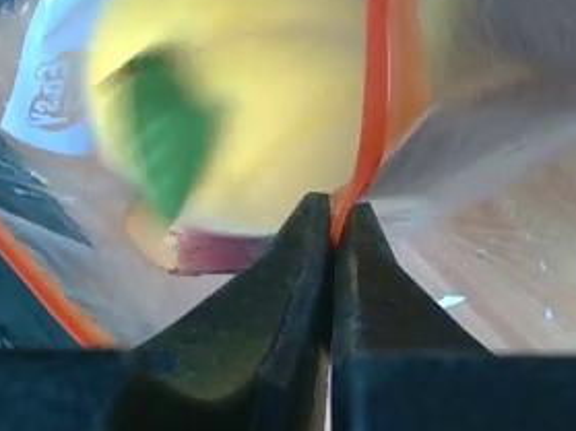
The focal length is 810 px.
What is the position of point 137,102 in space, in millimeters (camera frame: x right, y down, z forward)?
(-35, -27, 189)

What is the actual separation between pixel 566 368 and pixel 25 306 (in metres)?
0.471

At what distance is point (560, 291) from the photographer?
0.354 m

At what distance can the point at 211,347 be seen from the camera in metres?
0.083

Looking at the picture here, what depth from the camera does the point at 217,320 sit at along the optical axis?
92 mm

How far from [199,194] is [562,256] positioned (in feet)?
0.722

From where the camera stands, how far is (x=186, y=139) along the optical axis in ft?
0.612

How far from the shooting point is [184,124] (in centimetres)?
18.6

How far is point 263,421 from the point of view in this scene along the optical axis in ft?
0.181

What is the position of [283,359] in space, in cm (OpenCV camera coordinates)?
(0.0, 1.3, 7.9)

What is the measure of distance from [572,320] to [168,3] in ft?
0.802

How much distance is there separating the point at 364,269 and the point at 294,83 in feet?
0.292

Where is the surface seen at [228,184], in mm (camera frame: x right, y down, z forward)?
(-13, -7, 187)

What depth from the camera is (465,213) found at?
0.372m

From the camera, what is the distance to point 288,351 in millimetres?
82

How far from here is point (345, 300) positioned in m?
0.097

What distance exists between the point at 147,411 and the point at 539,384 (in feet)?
0.060
